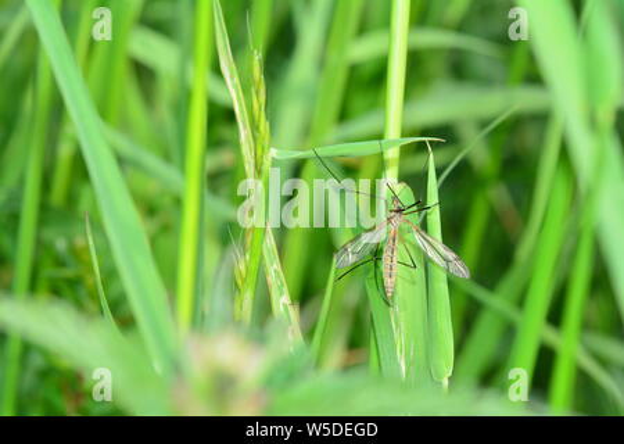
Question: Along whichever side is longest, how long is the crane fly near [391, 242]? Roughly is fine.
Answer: 48 millimeters

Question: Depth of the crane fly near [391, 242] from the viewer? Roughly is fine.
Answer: 341 millimeters

